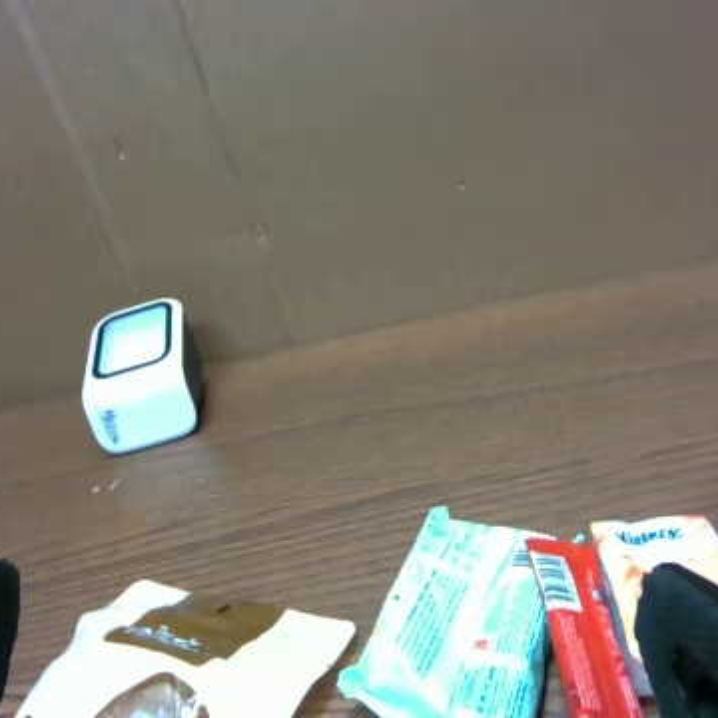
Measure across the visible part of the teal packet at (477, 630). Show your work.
True size ≈ 6.8 cm
Endpoints: (385, 604), (546, 650)
Size in pixels = √((546 − 385)² + (650 − 604)²) = 167 px
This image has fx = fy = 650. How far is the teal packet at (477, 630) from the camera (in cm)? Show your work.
Distance = focal length × true size / size in pixels = 650 × 6.8 / 167 = 26.5 cm
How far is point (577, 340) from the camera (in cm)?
50.7
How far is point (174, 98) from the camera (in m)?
0.57
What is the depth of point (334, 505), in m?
0.41
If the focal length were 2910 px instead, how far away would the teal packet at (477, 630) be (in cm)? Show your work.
Distance = focal length × true size / size in pixels = 2910 × 6.8 / 167 = 118.5 cm
